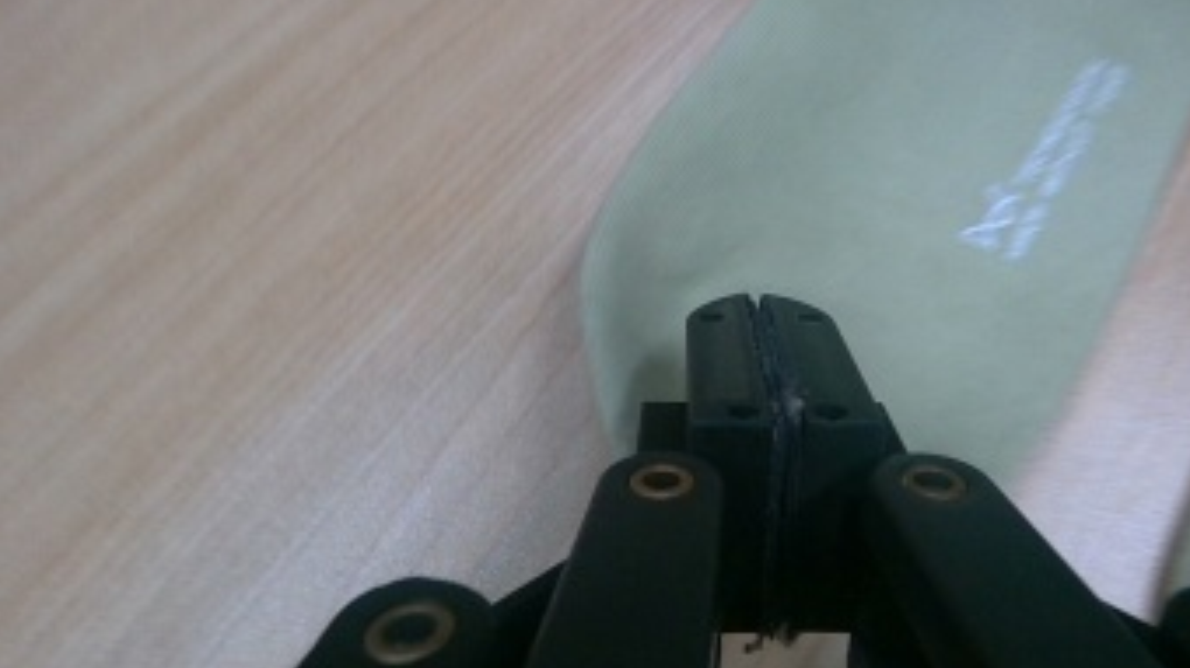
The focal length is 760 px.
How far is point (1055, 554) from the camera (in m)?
0.06
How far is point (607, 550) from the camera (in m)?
0.06
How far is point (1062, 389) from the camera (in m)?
0.12
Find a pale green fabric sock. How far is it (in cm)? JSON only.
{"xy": [901, 166], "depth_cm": 13.2}
